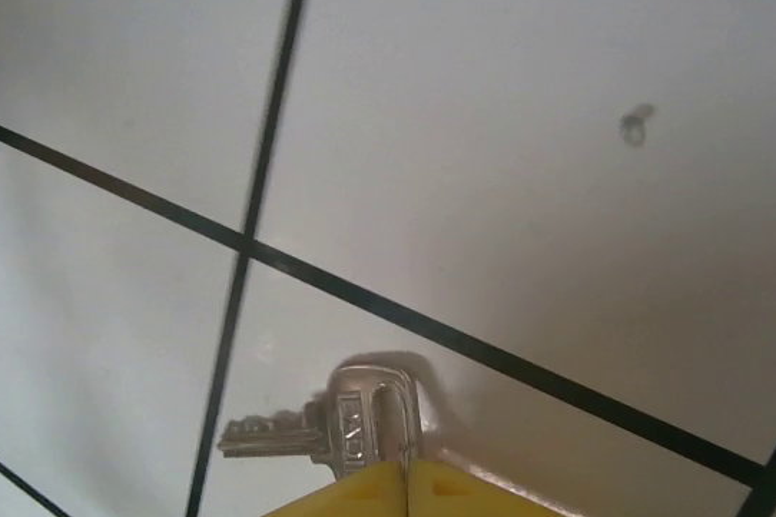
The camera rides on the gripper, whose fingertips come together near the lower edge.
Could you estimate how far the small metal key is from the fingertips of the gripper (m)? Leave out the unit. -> 0.023
